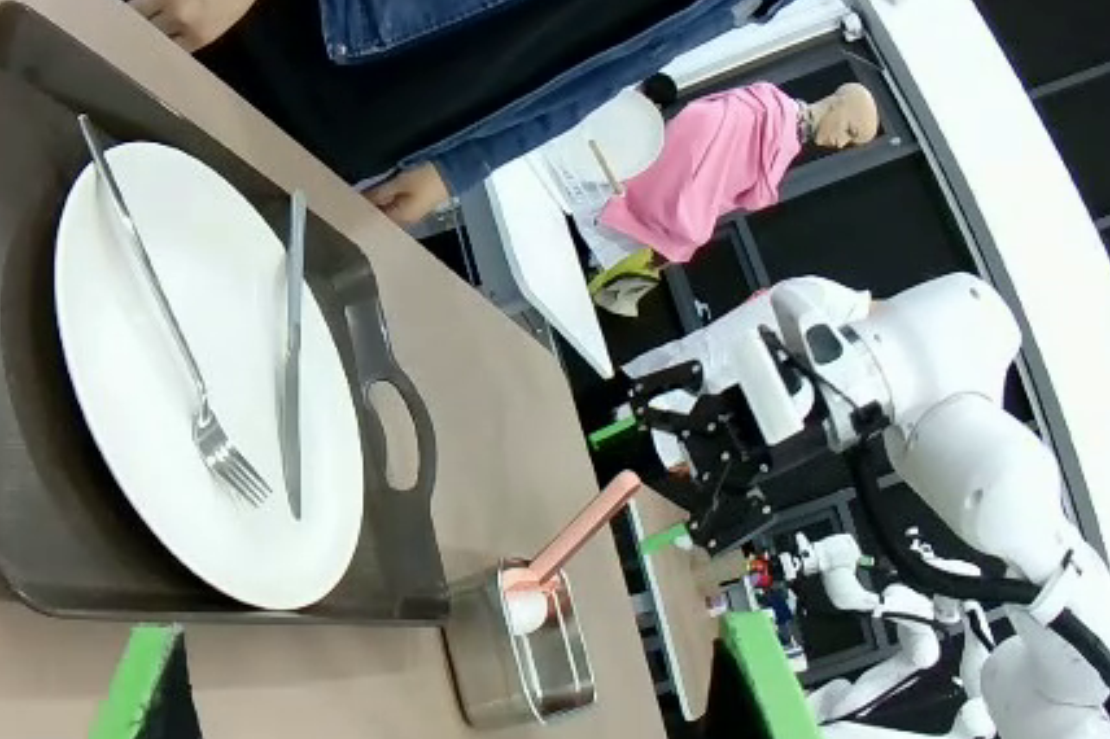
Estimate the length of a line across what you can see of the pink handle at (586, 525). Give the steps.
Physical size ≈ 11.5 cm
Edges: (529, 583), (637, 474)
Size in the image = √((637 - 529)² + (583 - 474)²) = 153 px
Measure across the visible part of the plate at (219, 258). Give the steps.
Physical size ≈ 24.7 cm
Edges: (108, 153), (308, 603)
Size in the image = √((308 - 108)² + (603 - 153)²) = 492 px
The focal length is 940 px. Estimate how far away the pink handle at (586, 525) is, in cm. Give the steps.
Depth = focal length · physical size / size in the image = 940 · 11.5 / 153 = 70.7 cm
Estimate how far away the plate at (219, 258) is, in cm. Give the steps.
Depth = focal length · physical size / size in the image = 940 · 24.7 / 492 = 47.2 cm
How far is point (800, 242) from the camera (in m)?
4.513
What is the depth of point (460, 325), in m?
0.969
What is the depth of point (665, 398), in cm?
70.9
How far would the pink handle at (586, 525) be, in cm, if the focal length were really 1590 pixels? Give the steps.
Depth = focal length · physical size / size in the image = 1590 · 11.5 / 153 = 119.5 cm
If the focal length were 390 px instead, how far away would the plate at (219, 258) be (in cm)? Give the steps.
Depth = focal length · physical size / size in the image = 390 · 24.7 / 492 = 19.6 cm
